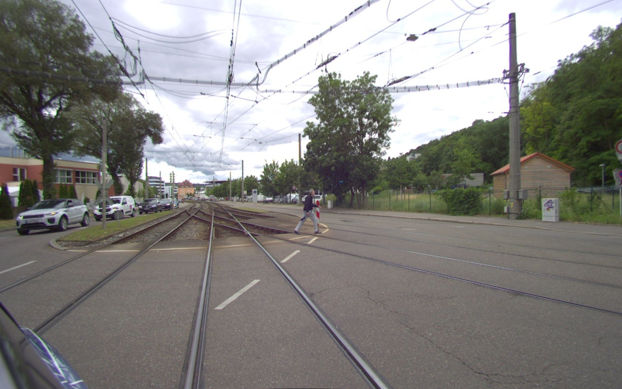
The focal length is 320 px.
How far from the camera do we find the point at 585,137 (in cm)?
4504

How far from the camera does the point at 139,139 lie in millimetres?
46540

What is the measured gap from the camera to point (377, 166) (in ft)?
108

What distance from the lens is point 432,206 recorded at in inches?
986

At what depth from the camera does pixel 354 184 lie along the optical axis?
3565 cm

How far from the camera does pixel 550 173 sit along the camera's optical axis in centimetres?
3202

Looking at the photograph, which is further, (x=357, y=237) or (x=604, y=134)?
(x=604, y=134)

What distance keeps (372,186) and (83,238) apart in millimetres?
26567

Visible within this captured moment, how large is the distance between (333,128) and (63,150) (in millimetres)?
23967

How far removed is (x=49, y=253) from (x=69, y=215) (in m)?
9.44

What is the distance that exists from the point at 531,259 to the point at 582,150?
5342 cm

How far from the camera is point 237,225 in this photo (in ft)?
60.6

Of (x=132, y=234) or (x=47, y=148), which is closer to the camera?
(x=132, y=234)

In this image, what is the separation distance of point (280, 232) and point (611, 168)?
50941mm

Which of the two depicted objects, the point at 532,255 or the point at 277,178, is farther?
the point at 277,178

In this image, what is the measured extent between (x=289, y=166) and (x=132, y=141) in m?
26.5

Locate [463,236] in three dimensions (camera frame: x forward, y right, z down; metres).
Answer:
(10.68, 5.18, 1.39)

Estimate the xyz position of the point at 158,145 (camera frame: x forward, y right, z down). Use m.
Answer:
(46.17, -21.06, -6.67)

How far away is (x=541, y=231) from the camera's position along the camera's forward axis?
12000mm

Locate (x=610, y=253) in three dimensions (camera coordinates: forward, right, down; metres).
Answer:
(7.42, 7.00, 1.34)

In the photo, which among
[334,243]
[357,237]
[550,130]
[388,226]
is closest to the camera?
[334,243]

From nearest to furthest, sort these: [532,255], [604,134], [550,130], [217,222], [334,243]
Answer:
[532,255] → [334,243] → [217,222] → [604,134] → [550,130]

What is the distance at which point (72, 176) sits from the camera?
46.1 meters
